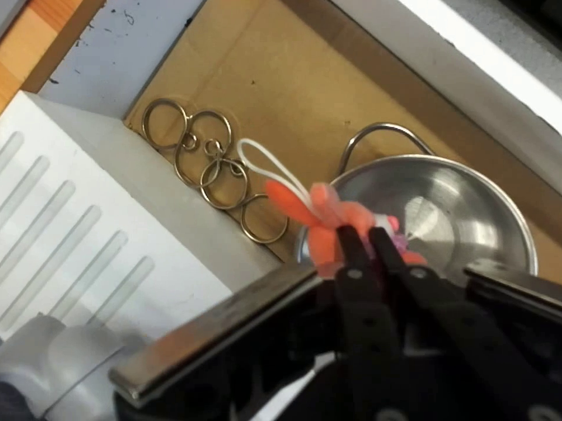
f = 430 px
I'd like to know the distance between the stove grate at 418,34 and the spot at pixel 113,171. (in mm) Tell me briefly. The camera can't see the stove grate from here.
Are the camera and the spot at pixel 346,54 more than 160 millimetres apart? Yes
Along the viewing direction, how far away is the spot at pixel 192,86? (in mm) Tell me briefly. It's 293 millimetres away.
Point to the silver pot, then give the depth in mm. 466,204, 224 millimetres
